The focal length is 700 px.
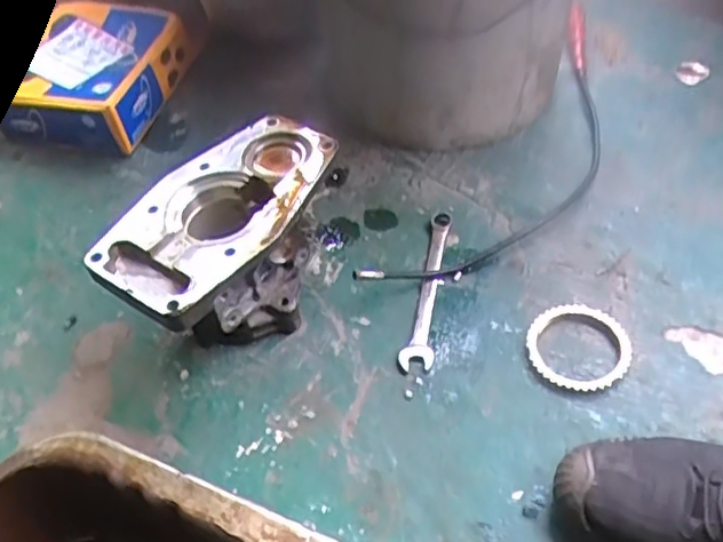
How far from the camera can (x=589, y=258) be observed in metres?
0.609

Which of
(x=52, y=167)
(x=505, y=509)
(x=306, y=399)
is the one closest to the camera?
(x=505, y=509)

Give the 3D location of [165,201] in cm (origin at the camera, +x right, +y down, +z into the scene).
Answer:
(-14.8, -5.2, 53.0)

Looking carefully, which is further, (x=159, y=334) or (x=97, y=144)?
(x=97, y=144)

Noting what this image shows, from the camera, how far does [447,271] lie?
23.66 inches

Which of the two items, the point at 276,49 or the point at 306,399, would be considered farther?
the point at 276,49

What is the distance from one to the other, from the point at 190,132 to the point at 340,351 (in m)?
0.321

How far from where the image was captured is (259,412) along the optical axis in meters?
0.538

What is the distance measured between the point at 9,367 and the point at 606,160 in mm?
556

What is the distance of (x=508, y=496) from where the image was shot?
1.590 feet

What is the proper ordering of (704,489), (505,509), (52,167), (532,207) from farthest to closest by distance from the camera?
1. (52,167)
2. (532,207)
3. (505,509)
4. (704,489)

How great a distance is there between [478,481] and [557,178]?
30.6 centimetres

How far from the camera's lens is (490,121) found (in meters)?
0.686

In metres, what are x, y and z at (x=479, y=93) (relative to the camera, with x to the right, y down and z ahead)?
(0.110, -0.166, 0.652)

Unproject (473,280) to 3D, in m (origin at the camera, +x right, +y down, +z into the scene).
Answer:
(0.096, 0.008, 0.604)

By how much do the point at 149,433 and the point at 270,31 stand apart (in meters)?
0.467

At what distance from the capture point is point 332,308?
593 mm

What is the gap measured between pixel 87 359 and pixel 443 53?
402 mm

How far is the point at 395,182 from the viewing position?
2.226 feet

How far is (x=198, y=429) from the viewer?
1.764 feet

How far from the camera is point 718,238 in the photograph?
59.3 centimetres

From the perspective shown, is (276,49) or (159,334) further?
(276,49)

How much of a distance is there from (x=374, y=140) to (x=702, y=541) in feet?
1.495
